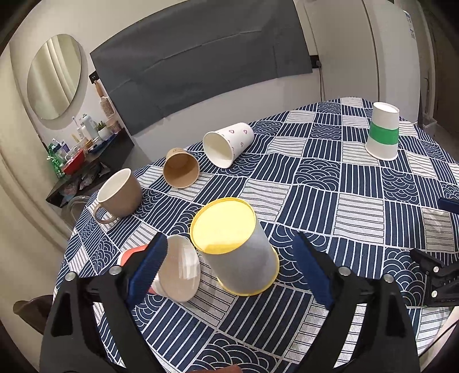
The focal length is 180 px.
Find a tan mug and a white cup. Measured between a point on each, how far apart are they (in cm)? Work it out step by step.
Tan mug: at (120, 196), depth ≈ 29.2 cm
White cup: at (223, 145), depth ≈ 32.4 cm
Offset in the image plane ≈ 21.9 cm
Depth offset = 32.4 − 29.2 = 3.2 cm
Total distance = √(offset in the image plane² + depth offset²) = √(21.9² + 3.2²) = 22.1 cm
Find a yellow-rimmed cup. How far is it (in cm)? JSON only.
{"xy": [227, 232], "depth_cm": 12.6}
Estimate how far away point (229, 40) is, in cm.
68.3
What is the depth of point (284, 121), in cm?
42.7
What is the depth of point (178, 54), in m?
0.686
